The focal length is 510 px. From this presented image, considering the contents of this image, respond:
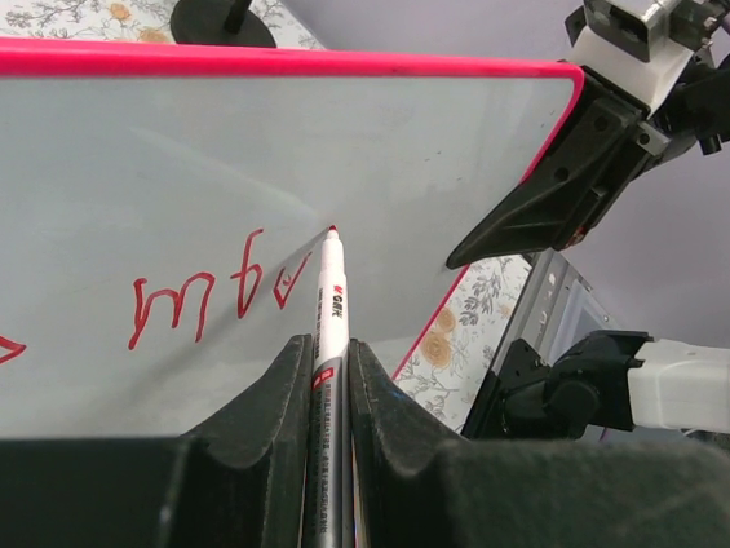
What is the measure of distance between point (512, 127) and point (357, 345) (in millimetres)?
157

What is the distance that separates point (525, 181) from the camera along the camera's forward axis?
0.30 m

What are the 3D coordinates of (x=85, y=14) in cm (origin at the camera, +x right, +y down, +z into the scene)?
(-25.5, -23.7, 45.1)

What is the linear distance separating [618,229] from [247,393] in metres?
0.68

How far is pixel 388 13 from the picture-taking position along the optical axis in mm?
635

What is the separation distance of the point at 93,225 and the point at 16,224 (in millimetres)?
18

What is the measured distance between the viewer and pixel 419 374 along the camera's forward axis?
0.49 meters

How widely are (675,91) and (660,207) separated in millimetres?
364

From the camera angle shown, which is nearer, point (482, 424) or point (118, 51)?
point (118, 51)

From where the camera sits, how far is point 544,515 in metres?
0.03

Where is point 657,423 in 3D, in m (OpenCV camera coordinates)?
(0.227, 0.116, 0.401)

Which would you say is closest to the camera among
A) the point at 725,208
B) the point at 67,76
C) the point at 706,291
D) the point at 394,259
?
the point at 67,76

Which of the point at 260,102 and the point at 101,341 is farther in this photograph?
the point at 101,341

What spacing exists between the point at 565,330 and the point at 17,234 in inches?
25.62

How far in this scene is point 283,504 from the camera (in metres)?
0.06

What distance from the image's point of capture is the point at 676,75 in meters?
0.28

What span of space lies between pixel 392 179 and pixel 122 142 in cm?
11.1

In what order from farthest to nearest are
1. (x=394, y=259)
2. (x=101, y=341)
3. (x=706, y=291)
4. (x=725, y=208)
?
(x=706, y=291), (x=725, y=208), (x=394, y=259), (x=101, y=341)

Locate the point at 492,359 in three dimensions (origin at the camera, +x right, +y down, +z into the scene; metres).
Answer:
(0.139, 0.094, 0.556)

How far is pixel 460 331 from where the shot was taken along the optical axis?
21.56 inches

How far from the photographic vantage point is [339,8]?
659 millimetres

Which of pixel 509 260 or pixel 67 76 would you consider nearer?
pixel 67 76

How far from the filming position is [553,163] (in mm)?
296
